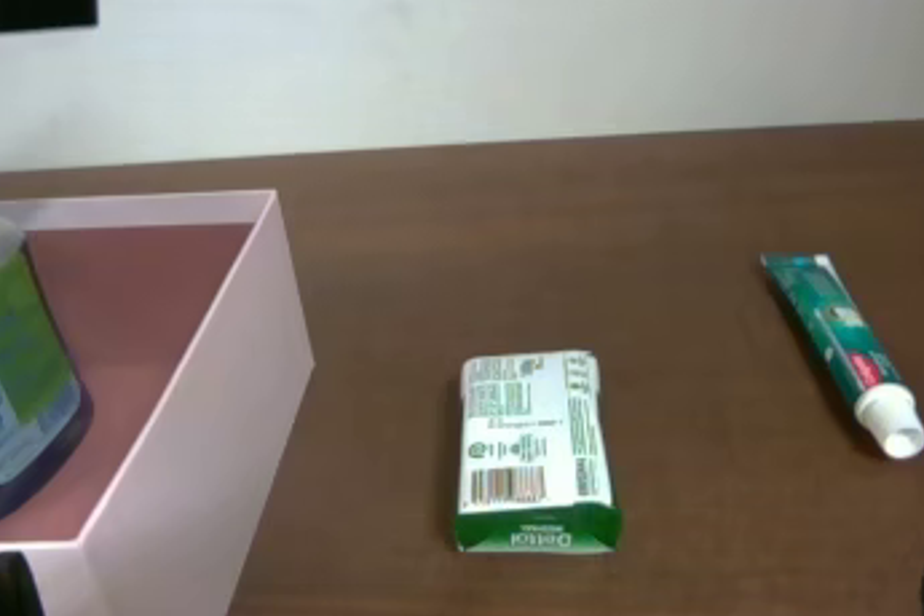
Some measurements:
To put the green soap packet at pixel x=534, y=507 on the opposite side of the teal toothpaste tube in the camera's view, should it be moved right or left?
1) right
2) left
-> 1) right
Scanning the image like a line of English text, which would you come to first, the green soap packet at pixel x=534, y=507 or the teal toothpaste tube?
1) the green soap packet
2) the teal toothpaste tube
-> 1) the green soap packet
